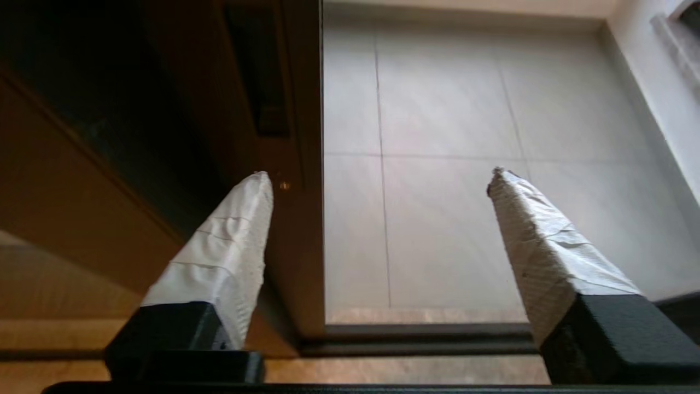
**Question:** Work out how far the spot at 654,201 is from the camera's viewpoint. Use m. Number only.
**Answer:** 1.441

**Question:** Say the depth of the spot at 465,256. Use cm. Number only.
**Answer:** 127.9

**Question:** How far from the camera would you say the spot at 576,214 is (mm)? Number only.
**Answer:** 1384

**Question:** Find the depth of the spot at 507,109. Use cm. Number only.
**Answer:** 159.1

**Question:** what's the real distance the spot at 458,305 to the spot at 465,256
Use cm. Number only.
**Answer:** 17.6

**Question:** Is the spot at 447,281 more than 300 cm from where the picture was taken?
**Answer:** Nope

